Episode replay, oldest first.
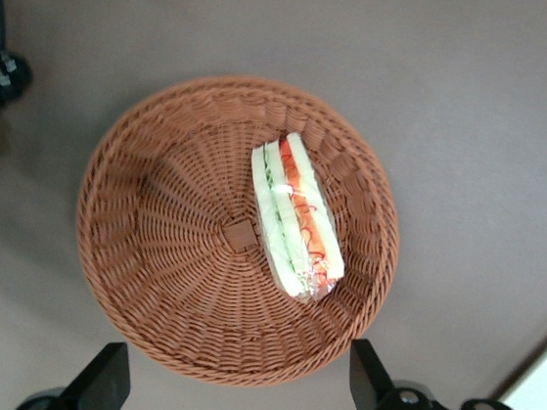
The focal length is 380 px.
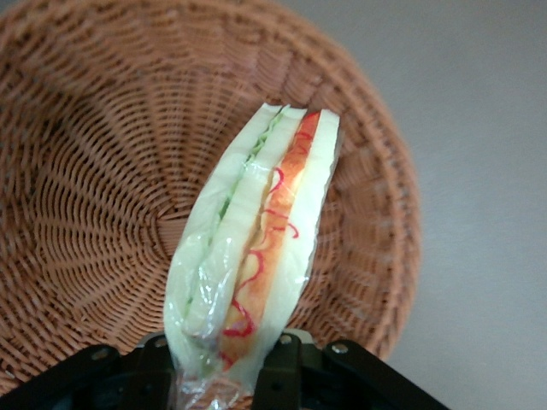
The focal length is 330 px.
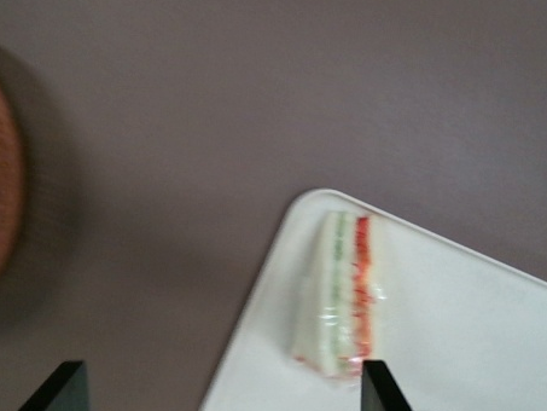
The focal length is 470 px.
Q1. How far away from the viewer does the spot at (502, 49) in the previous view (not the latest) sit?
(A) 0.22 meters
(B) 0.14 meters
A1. A

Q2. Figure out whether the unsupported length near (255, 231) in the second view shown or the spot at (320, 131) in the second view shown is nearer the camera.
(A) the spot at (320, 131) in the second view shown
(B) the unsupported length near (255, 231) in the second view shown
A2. B

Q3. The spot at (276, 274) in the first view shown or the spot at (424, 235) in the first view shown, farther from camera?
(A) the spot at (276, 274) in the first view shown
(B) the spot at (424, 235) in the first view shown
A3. B

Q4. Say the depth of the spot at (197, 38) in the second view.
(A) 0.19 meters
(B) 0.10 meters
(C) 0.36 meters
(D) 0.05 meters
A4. A

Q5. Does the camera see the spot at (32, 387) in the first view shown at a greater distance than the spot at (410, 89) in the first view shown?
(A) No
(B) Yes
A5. B

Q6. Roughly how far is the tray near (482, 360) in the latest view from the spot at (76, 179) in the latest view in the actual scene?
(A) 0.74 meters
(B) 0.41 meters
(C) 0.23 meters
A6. B

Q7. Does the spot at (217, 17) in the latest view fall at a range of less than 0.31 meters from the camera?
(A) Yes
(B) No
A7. B

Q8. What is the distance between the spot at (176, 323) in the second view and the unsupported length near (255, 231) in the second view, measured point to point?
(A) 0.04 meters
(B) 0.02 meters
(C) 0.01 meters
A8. A

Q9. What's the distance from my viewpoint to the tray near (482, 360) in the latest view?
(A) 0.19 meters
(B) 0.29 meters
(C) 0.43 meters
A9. C

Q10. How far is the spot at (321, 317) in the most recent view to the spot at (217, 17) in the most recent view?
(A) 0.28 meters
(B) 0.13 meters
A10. A

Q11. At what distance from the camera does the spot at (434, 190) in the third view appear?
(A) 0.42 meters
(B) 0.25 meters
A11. A

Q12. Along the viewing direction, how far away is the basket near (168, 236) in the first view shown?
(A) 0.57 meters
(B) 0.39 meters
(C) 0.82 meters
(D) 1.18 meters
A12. B

